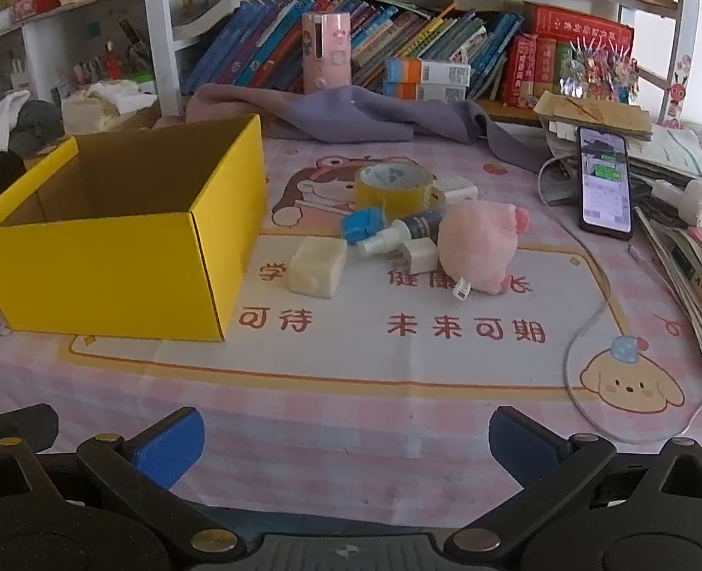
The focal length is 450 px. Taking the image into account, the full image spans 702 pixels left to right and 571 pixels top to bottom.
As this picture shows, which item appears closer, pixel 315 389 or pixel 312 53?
pixel 315 389

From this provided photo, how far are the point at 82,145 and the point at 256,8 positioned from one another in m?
0.46

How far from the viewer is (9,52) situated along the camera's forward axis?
92.3 cm

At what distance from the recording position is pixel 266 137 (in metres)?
0.70

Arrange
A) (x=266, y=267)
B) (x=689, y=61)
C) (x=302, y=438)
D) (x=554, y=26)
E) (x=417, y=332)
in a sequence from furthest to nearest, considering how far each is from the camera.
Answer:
(x=554, y=26), (x=689, y=61), (x=266, y=267), (x=417, y=332), (x=302, y=438)

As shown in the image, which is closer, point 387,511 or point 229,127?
point 387,511

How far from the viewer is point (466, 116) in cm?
66.8

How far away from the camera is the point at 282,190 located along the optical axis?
54.7 centimetres

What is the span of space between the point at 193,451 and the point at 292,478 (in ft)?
0.81

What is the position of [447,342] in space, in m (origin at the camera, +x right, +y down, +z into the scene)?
(0.076, 0.044, 0.343)

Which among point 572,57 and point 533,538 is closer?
point 533,538

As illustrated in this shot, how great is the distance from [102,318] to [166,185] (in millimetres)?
203

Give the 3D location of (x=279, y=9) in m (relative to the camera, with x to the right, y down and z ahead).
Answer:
(-0.129, -0.508, 0.701)

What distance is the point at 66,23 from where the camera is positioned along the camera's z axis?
0.81 meters

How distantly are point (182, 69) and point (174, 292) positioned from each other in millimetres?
655

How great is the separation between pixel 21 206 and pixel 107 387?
0.22 meters

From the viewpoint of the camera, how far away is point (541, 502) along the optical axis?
6.2 cm

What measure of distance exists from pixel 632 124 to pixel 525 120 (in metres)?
0.23

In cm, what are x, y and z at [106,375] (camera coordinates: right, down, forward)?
(-19.4, 7.0, 31.1)

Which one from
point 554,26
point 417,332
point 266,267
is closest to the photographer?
point 417,332

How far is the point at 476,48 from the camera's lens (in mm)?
705

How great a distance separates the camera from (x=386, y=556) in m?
0.05

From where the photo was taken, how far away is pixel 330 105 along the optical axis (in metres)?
0.65
